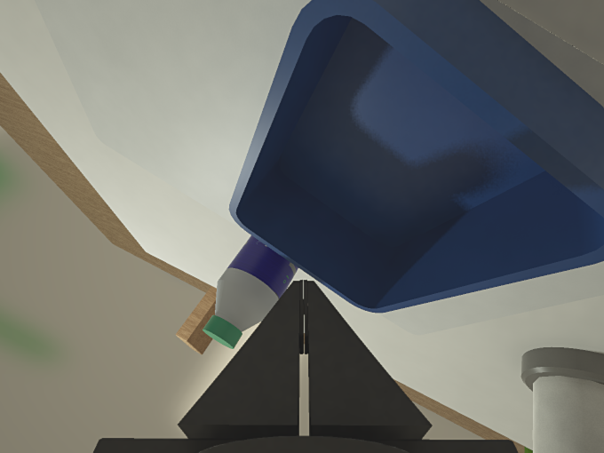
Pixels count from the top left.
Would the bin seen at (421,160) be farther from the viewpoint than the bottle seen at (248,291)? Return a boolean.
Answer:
False
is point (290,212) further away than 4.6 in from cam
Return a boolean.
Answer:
True
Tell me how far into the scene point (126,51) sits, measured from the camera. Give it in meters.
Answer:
0.220 m
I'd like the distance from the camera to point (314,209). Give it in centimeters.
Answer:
23.5 cm
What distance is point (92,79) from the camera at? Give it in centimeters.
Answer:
26.6 cm
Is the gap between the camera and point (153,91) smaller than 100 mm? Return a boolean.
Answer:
False
